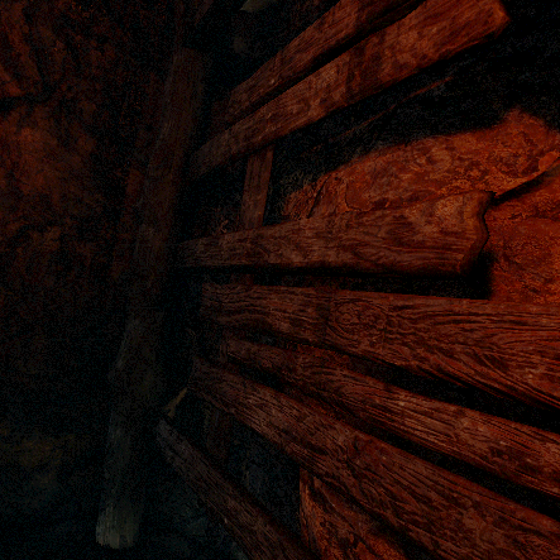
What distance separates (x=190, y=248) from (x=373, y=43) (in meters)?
1.75

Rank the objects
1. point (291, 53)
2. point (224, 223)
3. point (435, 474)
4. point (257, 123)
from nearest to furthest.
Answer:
point (435, 474), point (291, 53), point (257, 123), point (224, 223)

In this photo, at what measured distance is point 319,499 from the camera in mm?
1619

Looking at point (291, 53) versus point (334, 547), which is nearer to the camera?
point (334, 547)

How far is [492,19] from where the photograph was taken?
4.17ft

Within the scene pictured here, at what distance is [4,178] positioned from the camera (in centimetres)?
280

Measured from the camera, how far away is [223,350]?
2.41 meters

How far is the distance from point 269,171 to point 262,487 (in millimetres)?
2234

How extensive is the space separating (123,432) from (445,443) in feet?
8.37

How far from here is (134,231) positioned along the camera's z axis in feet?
10.9

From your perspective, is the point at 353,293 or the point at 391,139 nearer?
the point at 353,293

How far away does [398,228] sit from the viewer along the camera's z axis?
4.61ft

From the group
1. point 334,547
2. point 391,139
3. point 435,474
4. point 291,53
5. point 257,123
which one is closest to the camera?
point 435,474

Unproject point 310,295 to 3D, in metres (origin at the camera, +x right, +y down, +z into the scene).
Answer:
(0.12, 0.07, 1.75)

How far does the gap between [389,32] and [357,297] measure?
0.99 meters

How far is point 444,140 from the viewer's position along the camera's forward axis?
1.70 m

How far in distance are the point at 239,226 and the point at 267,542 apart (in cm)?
167

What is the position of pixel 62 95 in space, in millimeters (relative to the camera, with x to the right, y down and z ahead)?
(-1708, -1437, 3082)

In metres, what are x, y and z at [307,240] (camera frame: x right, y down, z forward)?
(0.11, -0.17, 1.79)

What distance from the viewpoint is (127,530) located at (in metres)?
2.91

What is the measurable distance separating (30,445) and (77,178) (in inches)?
85.1

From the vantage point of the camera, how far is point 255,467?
9.98 ft
